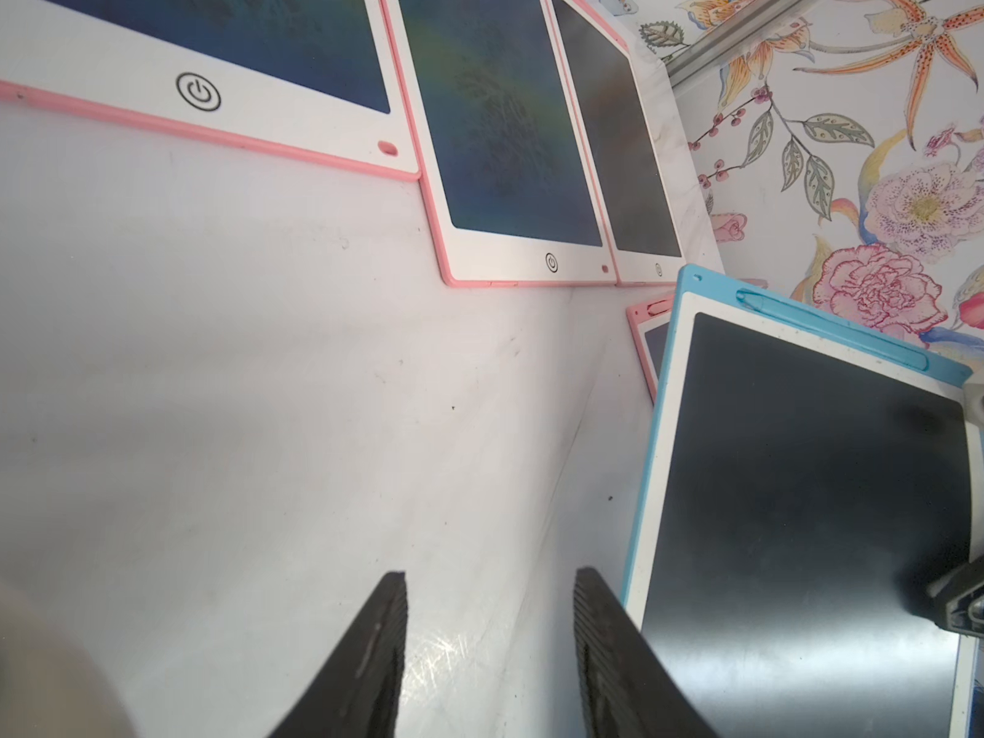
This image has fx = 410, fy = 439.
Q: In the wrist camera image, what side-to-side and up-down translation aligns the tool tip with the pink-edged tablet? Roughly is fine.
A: Left by 4 inches, up by 5 inches
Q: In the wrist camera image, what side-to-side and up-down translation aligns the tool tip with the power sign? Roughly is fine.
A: Left by 4 inches, up by 4 inches
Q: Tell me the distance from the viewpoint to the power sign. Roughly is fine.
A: 6 inches
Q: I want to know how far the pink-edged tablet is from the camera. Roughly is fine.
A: 6 inches
